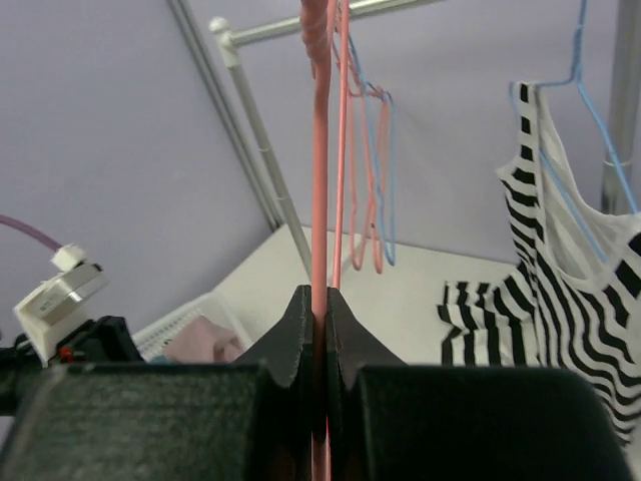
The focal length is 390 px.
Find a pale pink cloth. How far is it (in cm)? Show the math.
Position in the image: (203, 341)
Edges: (172, 340), (237, 338)
Size in the image = √((237 - 172)² + (340 - 338)²) = 65 px
Physical size ≈ 10.7 cm
Distance from the camera = focal length · physical size / size in the image = 390 · 10.7 / 65 = 64.2 cm
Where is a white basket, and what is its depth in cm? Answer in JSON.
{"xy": [150, 340], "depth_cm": 76.9}
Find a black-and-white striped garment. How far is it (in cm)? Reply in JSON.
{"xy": [562, 313], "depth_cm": 46.8}
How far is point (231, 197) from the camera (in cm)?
104.4
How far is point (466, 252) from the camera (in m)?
0.822
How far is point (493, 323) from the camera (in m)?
0.650
